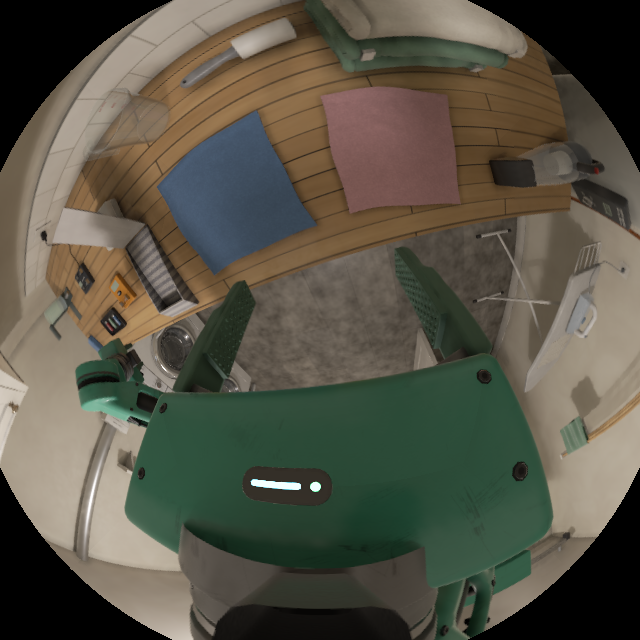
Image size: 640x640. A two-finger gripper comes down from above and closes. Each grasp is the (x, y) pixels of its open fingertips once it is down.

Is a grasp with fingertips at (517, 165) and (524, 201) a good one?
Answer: No

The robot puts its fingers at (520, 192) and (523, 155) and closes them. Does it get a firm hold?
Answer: Yes

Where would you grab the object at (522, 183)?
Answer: [[514, 153], [522, 190]]

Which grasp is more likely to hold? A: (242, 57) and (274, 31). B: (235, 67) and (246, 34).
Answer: B

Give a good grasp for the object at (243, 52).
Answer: [[229, 42], [250, 65]]

